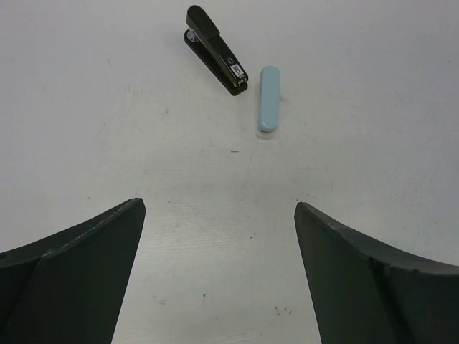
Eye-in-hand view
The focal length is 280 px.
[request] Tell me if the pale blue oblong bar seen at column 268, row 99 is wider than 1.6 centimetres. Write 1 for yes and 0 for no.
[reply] 1
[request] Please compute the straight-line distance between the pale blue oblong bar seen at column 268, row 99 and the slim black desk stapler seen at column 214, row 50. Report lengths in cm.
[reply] Going straight from the pale blue oblong bar seen at column 268, row 99 to the slim black desk stapler seen at column 214, row 50 covers 11.5 centimetres.
